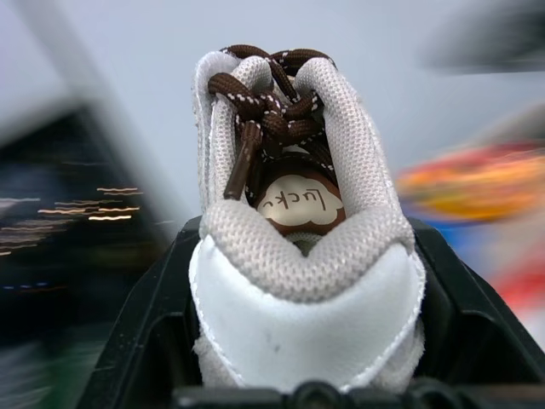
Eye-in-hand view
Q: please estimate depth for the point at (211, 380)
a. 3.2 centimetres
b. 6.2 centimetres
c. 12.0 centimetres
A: b.
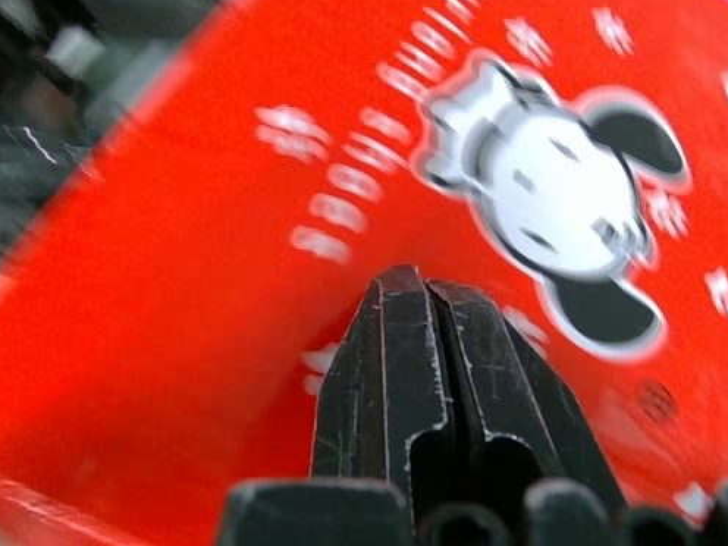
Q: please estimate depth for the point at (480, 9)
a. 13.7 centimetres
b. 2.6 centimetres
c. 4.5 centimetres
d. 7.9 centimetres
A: a.
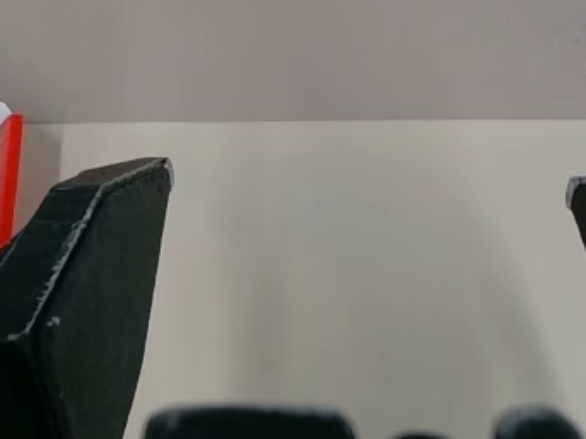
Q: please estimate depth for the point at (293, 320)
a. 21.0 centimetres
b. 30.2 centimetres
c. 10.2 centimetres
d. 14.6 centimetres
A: a.
